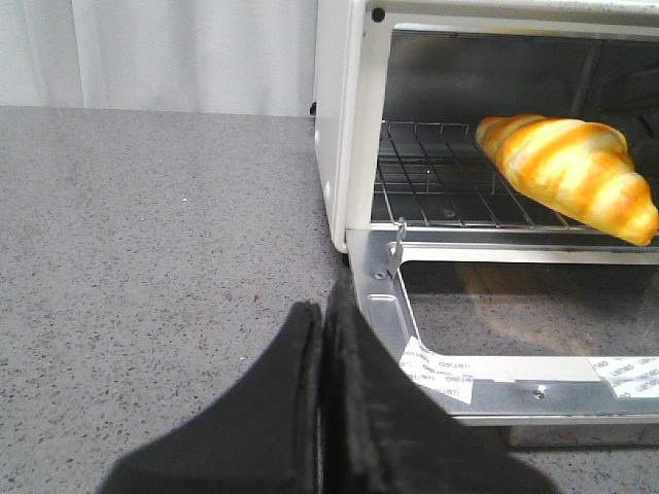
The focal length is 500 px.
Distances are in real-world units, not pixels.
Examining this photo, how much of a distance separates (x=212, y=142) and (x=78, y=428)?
415 millimetres

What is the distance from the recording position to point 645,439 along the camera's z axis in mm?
267

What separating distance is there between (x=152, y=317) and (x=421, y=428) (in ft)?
0.987

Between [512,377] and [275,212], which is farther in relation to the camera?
[275,212]

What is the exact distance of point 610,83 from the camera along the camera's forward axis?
0.316 m

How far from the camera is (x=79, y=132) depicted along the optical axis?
62.3 centimetres

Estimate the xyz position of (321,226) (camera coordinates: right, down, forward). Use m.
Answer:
(-0.008, 0.003, 0.455)

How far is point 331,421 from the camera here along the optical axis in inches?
3.58

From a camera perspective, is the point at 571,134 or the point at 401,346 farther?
the point at 571,134

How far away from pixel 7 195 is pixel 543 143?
1.515 ft

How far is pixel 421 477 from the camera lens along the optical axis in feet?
0.183

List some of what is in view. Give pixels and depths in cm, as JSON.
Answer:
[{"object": "grey stone counter", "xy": [155, 237], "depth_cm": 42.3}, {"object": "open door", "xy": [494, 364], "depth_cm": 26.8}, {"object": "bread", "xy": [566, 170], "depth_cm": 32.3}]

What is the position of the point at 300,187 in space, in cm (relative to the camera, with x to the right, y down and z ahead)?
(-3.2, -3.8, 52.6)

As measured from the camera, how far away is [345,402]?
3.16 inches

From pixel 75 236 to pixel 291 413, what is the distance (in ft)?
1.322

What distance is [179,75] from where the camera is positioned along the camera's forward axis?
68.9cm

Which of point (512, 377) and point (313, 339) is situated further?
point (512, 377)

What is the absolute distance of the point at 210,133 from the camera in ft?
2.127
